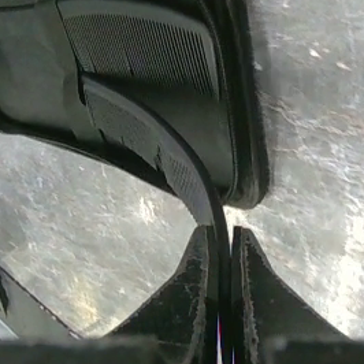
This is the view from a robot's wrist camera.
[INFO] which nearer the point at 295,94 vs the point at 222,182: The point at 295,94
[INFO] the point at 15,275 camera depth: 54.2 cm
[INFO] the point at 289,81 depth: 18.4 cm
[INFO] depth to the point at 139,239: 32.1 cm
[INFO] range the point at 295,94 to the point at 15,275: 42.8 cm
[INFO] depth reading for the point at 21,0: 26.4 cm
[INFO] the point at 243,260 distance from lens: 11.7 cm
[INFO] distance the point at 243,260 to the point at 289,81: 8.8 cm
